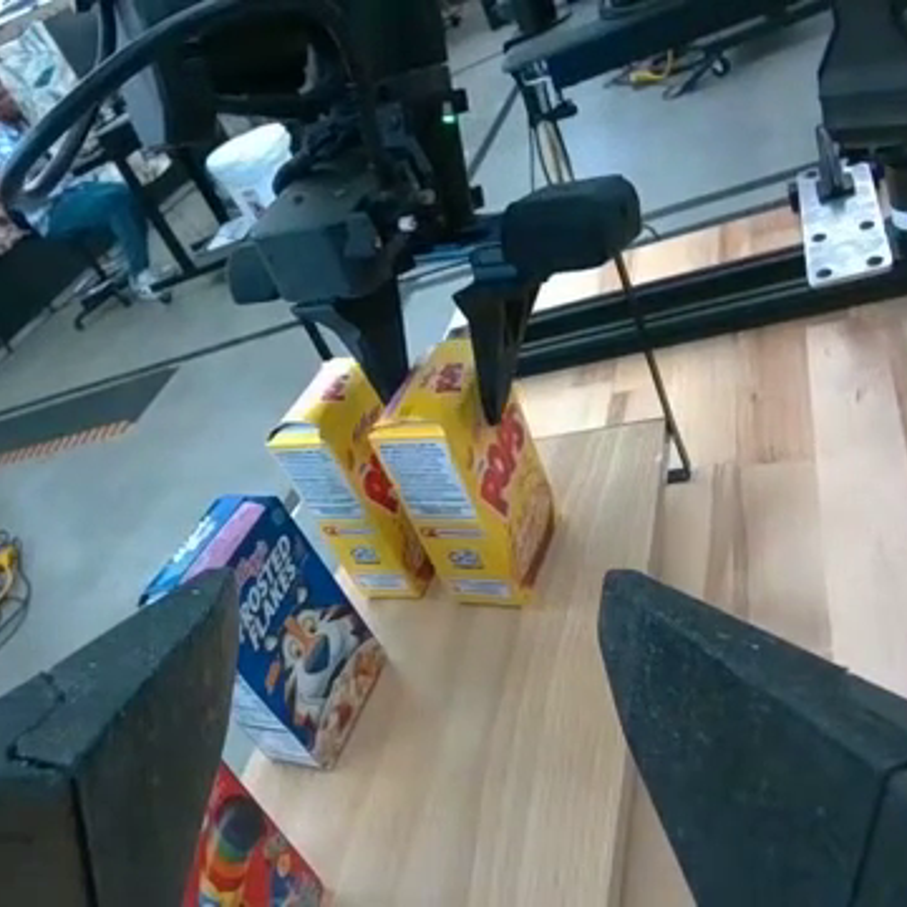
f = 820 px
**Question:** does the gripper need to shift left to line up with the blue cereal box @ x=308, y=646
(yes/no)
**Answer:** Yes.

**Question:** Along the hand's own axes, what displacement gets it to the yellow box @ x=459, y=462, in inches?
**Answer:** Right 1.6 in, down 2.9 in and forward 10.1 in.

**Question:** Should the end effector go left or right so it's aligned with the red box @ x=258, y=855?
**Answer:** Left.

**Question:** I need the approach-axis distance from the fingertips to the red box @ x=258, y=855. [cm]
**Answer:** Roughly 14.6 cm.

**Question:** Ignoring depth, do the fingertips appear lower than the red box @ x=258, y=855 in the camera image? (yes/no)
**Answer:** No.

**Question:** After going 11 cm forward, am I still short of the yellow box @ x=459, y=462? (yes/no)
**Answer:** Yes.

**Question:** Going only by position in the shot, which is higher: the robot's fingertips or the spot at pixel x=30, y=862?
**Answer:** The robot's fingertips.

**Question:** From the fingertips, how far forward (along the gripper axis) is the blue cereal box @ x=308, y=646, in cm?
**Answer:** Roughly 24.1 cm.

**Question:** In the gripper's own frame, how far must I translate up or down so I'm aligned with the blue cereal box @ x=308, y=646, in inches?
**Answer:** Down 6.3 in.

